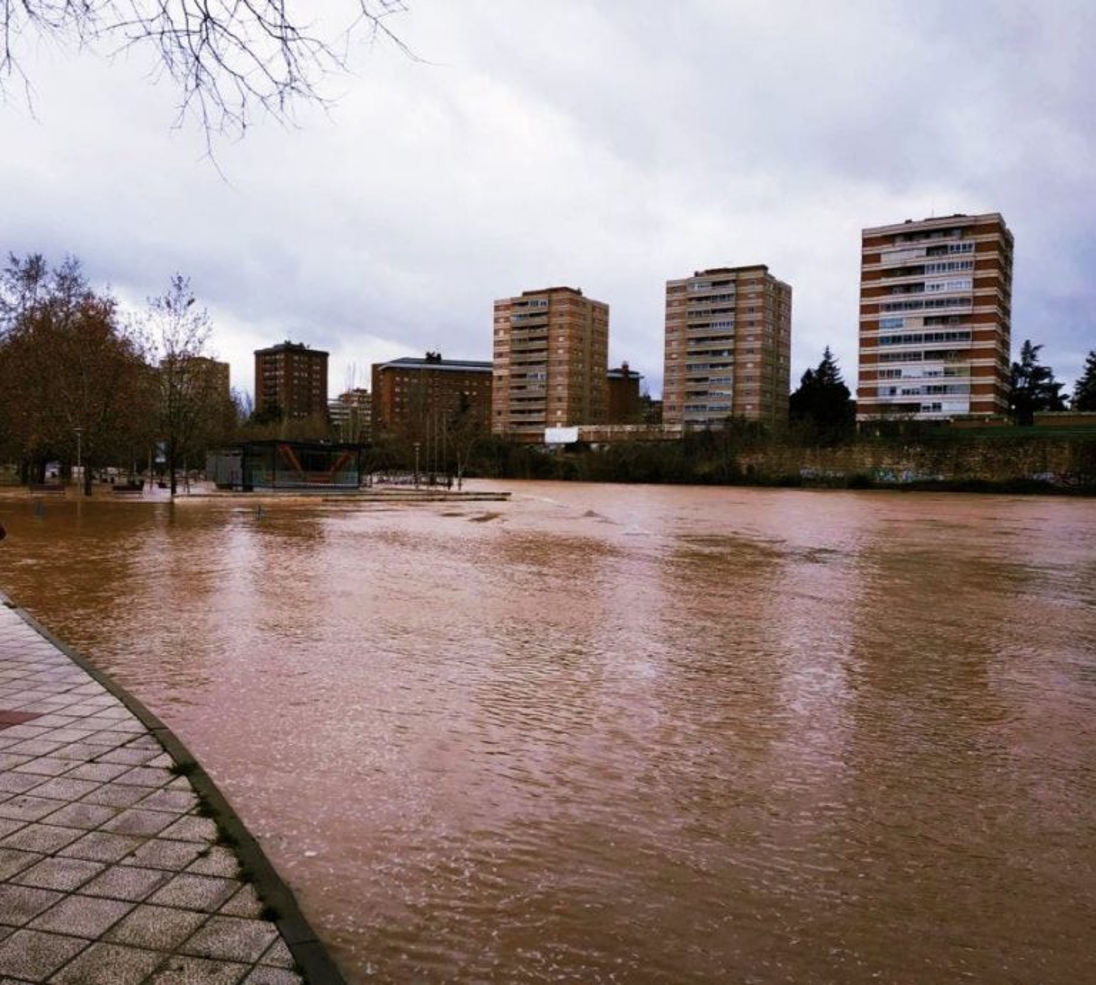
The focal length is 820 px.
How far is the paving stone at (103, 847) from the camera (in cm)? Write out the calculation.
Edges: (60, 852), (146, 839)
True span ≈ 37.5 cm
Span in pixels = √((146 − 60)² + (852 − 839)²) = 87 px
Depth = focal length × true span / span in pixels = 820 × 37.5 / 87 = 353.4 cm
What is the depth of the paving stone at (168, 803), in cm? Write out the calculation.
Edges: (142, 800), (195, 804)
True span ≈ 26.3 cm
Span in pixels = √((195 − 142)² + (804 − 800)²) = 53 px
Depth = focal length × true span / span in pixels = 820 × 26.3 / 53 = 406.9 cm
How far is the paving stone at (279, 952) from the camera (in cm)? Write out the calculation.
Edges: (260, 960), (293, 960)
True span ≈ 11.3 cm
Span in pixels = 293 − 260 = 33 px
Depth = focal length × true span / span in pixels = 820 × 11.3 / 33 = 280.8 cm
